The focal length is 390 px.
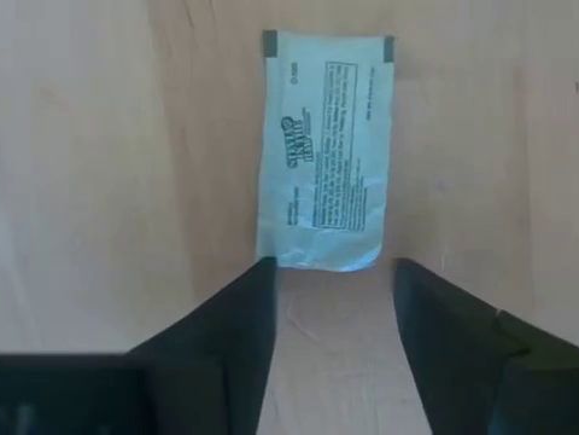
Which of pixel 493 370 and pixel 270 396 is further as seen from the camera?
pixel 270 396

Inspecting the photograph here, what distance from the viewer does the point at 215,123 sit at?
0.331 ft

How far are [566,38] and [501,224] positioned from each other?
4.8cm

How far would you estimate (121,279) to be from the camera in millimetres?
108

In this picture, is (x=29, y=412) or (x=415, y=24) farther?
(x=415, y=24)

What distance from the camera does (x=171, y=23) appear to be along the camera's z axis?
0.319 feet

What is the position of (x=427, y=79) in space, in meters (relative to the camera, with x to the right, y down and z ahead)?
(0.035, -0.035, 0.097)

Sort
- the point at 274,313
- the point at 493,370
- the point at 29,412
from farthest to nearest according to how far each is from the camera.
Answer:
the point at 274,313, the point at 493,370, the point at 29,412

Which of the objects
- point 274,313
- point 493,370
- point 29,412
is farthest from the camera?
point 274,313

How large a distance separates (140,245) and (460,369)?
0.08 m

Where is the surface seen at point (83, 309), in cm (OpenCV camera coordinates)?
(-5.7, 2.6, 11.0)

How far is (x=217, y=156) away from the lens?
0.10m

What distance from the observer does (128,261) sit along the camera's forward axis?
0.11 meters

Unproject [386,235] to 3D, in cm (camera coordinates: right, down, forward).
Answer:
(2.6, 0.5, 10.4)

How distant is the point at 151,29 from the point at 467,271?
0.10 metres

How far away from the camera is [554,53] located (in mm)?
95

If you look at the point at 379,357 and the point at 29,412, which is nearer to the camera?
the point at 29,412

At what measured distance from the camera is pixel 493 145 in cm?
9.9

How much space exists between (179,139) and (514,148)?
86mm

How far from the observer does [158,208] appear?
0.344ft

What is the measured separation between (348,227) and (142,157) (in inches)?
2.22

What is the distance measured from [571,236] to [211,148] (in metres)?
0.10

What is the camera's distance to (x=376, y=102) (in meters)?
0.10
